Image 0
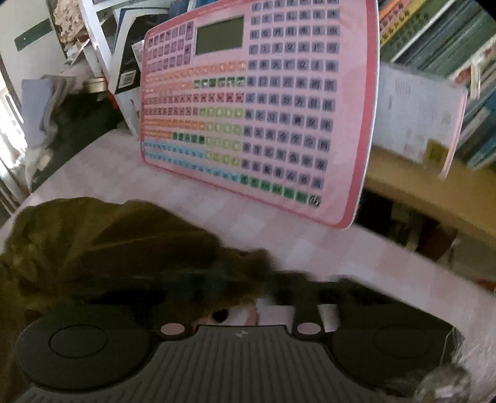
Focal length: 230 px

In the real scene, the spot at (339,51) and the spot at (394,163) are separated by 0.105 metres, point to point.
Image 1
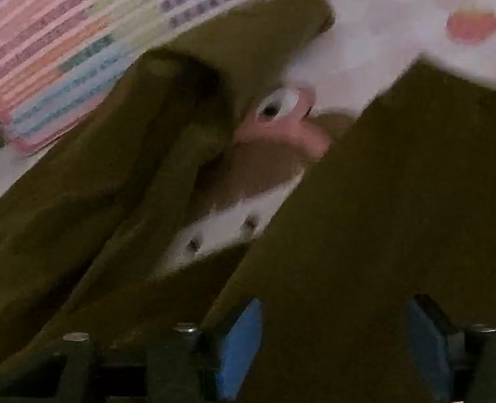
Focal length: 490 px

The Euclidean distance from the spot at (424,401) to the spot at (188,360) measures 0.121 metres.
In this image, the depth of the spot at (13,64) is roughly 0.423 metres.
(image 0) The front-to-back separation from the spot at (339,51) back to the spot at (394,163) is 0.032 metres.
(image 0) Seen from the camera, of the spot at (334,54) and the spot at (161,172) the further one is the spot at (161,172).
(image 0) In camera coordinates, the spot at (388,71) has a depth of 0.131 metres.
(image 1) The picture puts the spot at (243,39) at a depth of 0.299 metres.
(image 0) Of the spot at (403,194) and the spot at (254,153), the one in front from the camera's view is the spot at (403,194).
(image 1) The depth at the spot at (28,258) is 0.300 metres.
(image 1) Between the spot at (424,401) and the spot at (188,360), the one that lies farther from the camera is the spot at (424,401).
